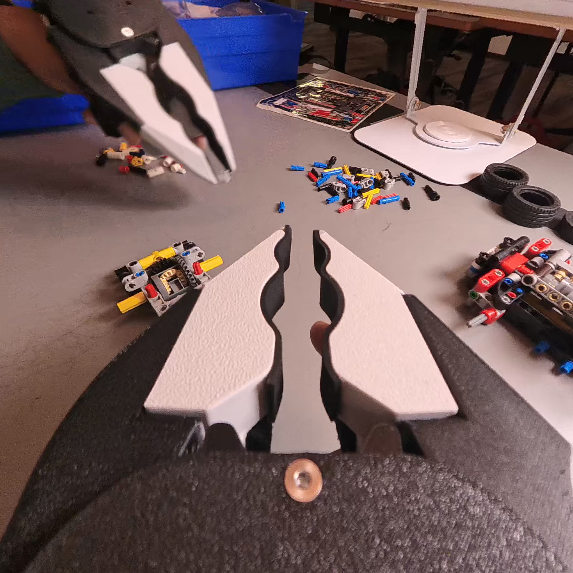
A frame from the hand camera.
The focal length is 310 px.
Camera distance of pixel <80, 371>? 19.9 cm.
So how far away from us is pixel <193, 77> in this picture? 23.9 cm.
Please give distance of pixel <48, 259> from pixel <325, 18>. 232.2 cm.
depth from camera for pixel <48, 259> 26.0 cm.
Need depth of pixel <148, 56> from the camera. 23.7 cm.
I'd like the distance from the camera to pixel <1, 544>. 5.5 cm.
